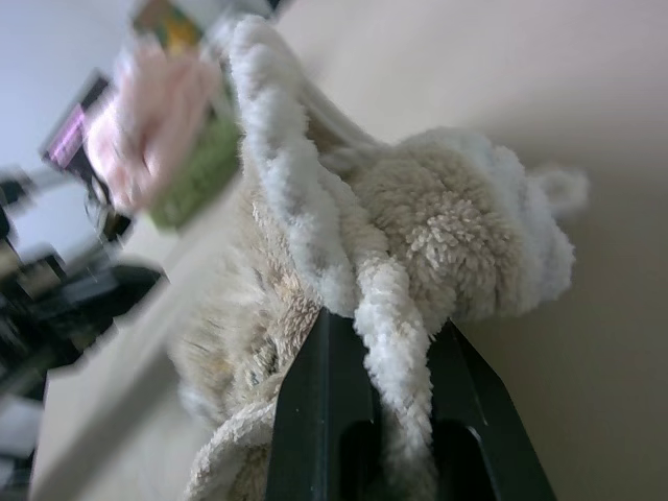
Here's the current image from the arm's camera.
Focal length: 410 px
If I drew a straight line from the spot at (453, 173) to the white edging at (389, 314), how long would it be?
Estimated: 3.1cm.
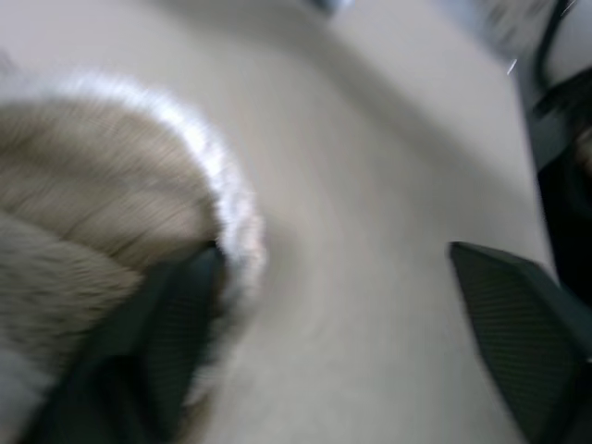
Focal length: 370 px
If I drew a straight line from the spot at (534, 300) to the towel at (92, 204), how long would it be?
Estimated: 10.2cm.
